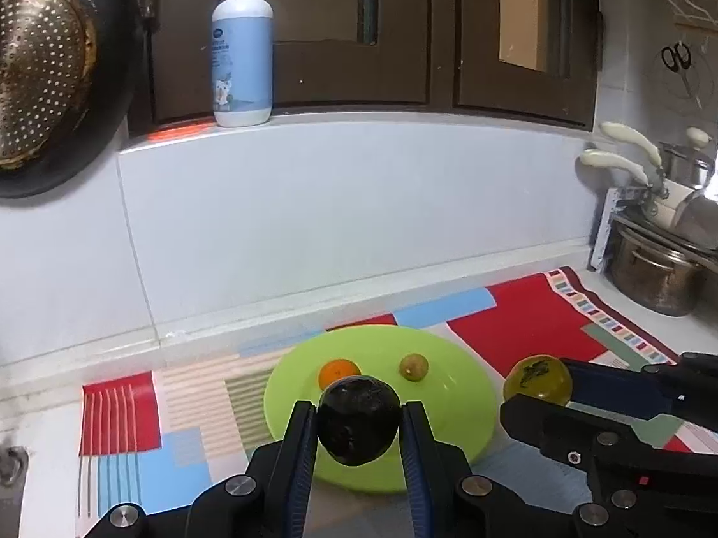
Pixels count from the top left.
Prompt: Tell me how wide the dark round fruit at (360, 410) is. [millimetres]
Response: 24 mm

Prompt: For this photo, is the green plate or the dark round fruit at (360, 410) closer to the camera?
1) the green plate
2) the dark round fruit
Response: 2

